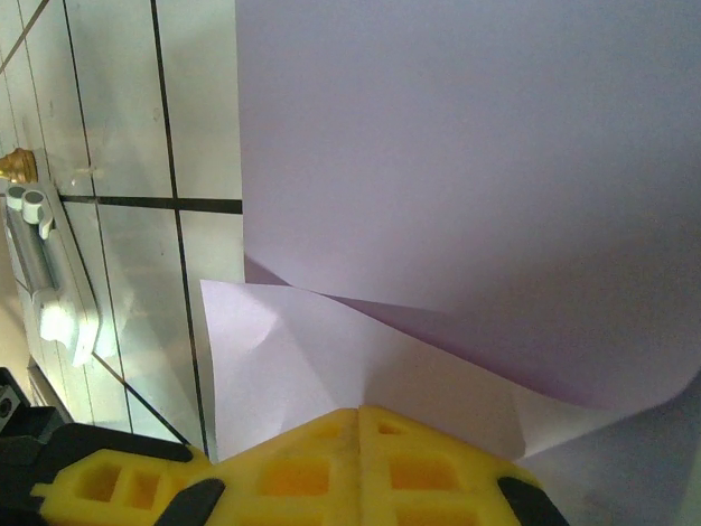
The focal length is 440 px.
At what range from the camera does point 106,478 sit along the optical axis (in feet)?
0.410

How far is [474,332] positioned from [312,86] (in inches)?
2.30

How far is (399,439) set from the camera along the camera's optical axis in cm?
7.4

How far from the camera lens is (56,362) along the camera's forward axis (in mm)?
410

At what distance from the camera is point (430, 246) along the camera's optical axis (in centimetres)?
7.6

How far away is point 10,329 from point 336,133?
0.671 m

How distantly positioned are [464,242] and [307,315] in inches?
1.85

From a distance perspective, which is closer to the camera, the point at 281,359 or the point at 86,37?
the point at 281,359

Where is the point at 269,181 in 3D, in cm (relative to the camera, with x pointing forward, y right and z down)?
(10.8, -2.0, -2.0)

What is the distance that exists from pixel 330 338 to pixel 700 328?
6.8 centimetres

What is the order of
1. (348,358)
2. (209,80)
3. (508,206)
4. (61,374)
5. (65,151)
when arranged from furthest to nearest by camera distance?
(61,374) > (65,151) > (209,80) > (348,358) > (508,206)

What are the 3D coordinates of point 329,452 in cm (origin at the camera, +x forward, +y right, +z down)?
(7.1, -0.3, 3.1)

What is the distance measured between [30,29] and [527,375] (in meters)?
0.328

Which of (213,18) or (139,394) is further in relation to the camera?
(139,394)

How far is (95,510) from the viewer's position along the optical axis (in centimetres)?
11.4

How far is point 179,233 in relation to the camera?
15.2cm

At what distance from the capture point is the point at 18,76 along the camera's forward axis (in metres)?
0.310

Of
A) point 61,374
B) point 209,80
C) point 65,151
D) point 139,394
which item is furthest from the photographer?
point 61,374

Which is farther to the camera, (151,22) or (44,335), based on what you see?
(44,335)

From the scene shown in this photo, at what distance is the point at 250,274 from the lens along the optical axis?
0.401ft

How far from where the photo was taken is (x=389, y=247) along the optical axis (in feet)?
0.274

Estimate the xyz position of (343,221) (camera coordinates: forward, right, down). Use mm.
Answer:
(91, -2, -9)

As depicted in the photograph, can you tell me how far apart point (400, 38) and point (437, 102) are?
1.3 cm
